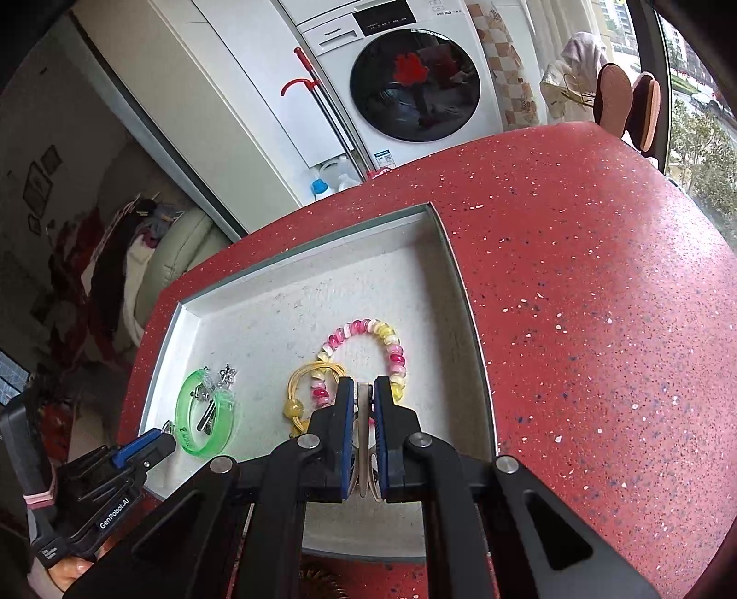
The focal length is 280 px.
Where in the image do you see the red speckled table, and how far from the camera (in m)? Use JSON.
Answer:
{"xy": [598, 299], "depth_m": 0.132}

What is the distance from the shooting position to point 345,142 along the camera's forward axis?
2.733ft

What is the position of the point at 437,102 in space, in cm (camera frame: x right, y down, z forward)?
(29.2, -80.7, 82.7)

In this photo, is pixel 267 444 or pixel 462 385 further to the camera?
pixel 267 444

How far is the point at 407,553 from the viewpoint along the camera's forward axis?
0.105 m

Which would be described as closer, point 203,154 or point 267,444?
point 267,444

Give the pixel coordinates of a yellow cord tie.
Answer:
[303, 392]

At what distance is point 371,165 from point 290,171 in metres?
0.329

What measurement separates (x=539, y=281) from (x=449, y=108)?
1057 millimetres

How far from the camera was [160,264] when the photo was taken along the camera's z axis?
2.479 ft

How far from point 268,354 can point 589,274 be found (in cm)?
24.7

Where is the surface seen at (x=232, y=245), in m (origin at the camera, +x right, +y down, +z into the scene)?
(-0.187, -0.101, 0.377)

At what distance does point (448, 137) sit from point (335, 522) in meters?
1.233

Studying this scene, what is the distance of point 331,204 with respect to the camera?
31.8 centimetres

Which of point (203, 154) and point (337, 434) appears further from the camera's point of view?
point (203, 154)

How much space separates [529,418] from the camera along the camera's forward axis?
0.399 ft

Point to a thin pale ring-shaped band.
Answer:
[365,443]

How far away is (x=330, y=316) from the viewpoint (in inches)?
8.40

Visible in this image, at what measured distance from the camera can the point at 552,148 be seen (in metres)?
0.218

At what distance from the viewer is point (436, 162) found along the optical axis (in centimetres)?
28.1
